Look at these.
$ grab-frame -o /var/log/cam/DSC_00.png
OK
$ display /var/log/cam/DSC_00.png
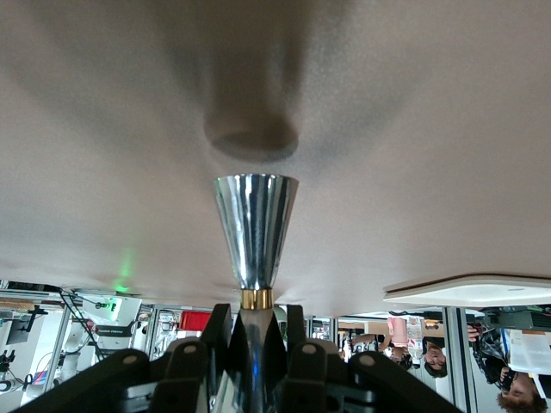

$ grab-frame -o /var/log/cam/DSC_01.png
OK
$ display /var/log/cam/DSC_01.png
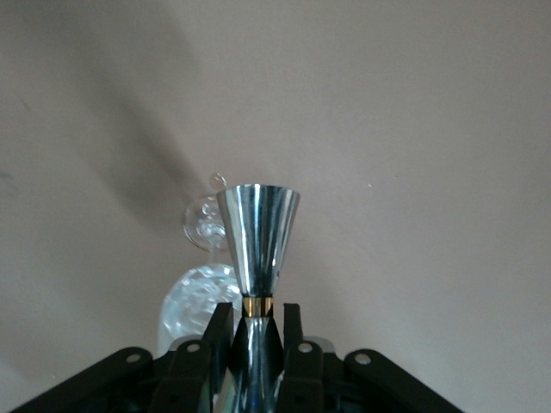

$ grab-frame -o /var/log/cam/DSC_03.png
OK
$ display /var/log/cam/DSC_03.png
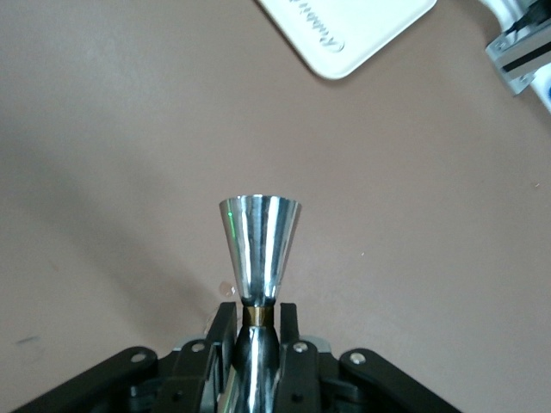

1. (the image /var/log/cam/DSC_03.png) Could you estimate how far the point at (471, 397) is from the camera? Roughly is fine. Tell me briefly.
About 432 millimetres from the camera.
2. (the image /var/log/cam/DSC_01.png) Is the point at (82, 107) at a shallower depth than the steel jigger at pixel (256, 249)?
No.
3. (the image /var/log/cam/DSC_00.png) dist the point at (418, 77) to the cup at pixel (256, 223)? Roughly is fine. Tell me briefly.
Approximately 78 millimetres.
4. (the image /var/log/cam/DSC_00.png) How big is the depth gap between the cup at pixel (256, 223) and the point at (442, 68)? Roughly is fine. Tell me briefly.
Close to 35 millimetres.
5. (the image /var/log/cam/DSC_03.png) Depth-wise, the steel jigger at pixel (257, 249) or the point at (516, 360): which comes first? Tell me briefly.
The steel jigger at pixel (257, 249).
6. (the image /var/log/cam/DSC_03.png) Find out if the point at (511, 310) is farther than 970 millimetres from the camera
No.
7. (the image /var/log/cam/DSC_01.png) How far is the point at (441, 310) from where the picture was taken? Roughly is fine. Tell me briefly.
Roughly 500 millimetres.
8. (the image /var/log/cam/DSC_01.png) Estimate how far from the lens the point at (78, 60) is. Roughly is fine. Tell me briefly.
I'd say 275 millimetres.
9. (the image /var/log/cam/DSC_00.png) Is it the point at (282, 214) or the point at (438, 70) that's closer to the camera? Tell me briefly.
Looks like the point at (438, 70).
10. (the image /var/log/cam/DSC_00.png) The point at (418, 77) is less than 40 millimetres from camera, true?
No.
